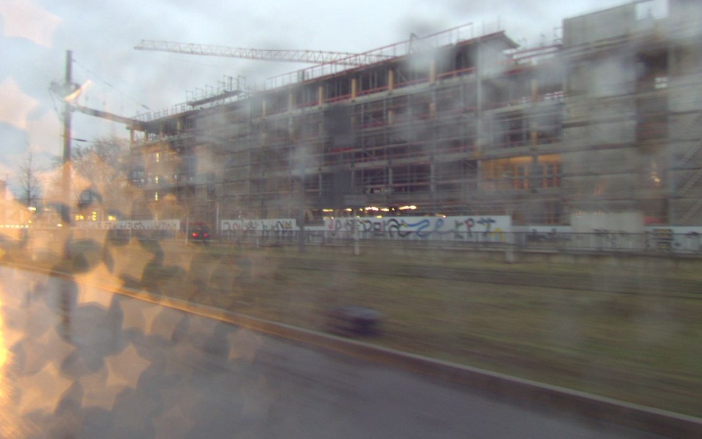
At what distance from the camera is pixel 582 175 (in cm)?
4377

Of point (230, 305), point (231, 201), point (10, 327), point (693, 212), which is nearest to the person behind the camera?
point (10, 327)

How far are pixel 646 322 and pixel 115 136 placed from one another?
67.7 feet

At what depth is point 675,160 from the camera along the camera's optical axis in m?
39.1

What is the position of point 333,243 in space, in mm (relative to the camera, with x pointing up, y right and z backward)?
(-2349, -1667, -53114)

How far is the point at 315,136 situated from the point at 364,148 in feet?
50.1

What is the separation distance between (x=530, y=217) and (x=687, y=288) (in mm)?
39795

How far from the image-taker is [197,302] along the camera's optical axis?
34.4 ft

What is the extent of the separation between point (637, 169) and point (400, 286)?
32.2m

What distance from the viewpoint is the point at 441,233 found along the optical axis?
146ft

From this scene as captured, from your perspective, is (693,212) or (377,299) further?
(693,212)

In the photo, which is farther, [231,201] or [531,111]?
[231,201]

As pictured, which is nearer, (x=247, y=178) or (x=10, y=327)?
(x=10, y=327)

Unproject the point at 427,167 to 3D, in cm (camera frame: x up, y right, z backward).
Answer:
(500, 760, -5222)

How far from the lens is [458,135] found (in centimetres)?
5503

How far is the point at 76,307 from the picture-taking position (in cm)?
1086

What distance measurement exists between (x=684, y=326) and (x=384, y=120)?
5907 centimetres

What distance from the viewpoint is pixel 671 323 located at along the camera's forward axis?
8.30 metres

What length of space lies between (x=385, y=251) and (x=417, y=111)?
742 inches

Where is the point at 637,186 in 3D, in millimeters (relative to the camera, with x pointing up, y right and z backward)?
(2515, 22432, -40969)

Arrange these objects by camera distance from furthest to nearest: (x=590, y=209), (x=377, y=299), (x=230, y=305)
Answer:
(x=590, y=209) > (x=377, y=299) > (x=230, y=305)

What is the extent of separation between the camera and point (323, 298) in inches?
475

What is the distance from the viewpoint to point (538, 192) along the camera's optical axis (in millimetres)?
46403
